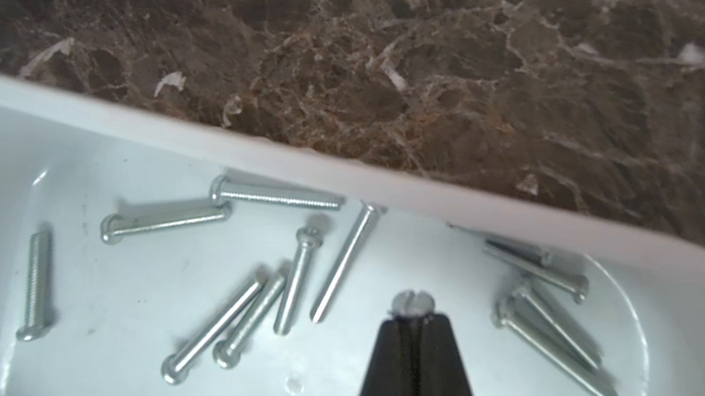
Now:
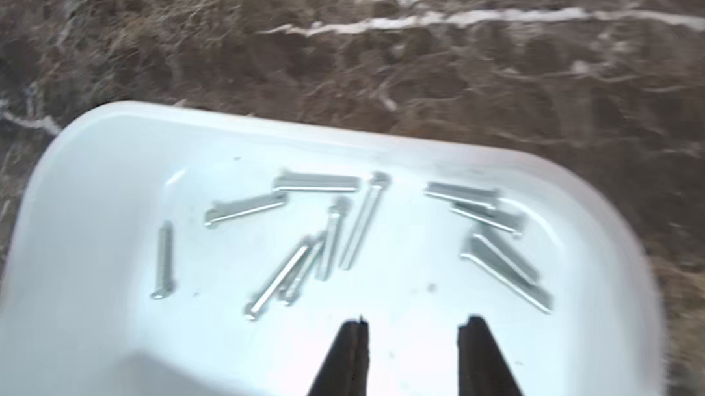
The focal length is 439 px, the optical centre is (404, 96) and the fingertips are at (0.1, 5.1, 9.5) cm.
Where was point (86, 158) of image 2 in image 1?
out of view
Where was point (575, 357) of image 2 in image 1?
out of view
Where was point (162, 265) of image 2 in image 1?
[36, 288]
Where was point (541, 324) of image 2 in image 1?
out of view
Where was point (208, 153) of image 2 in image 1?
[98, 140]
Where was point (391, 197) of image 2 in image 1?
[390, 223]
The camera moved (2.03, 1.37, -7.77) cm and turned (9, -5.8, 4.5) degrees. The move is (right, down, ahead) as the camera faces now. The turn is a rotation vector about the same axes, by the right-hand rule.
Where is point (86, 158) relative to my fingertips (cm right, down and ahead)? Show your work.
Match in image 1: out of view, so can't triangulate
Depth ≈ 19.5 cm
Right of the camera ≈ -14.2 cm
Down from the camera ≈ 2.6 cm
Offset = (right, down, depth) - fingertips = (-14.2, 2.6, 19.5) - (0.1, 5.1, 9.5) = (-14.3, -2.5, 10.0) cm
Between the fingers? no
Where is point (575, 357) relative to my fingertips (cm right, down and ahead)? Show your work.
Match in image 1: out of view, so can't triangulate
Depth ≈ 18.4 cm
Right of the camera ≈ 7.2 cm
Down from the camera ≈ 10.2 cm
Offset = (right, down, depth) - fingertips = (7.2, 10.2, 18.4) - (0.1, 5.1, 9.5) = (7.1, 5.1, 8.9) cm
Between the fingers? no
